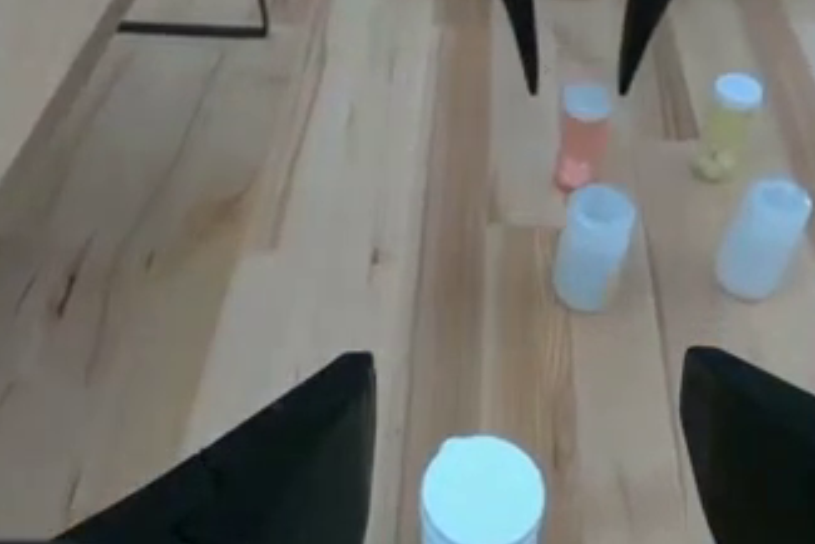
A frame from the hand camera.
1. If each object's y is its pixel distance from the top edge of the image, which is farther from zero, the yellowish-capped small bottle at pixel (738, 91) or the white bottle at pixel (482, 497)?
the white bottle
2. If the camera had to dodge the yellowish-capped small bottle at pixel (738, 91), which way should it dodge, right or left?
left
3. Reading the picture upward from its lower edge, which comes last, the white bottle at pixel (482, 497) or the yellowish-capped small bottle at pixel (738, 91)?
the yellowish-capped small bottle
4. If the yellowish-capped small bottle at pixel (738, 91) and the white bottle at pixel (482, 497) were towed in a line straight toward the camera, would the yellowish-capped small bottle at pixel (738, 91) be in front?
no
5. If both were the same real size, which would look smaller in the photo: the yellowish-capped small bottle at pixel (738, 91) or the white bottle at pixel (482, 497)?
the yellowish-capped small bottle
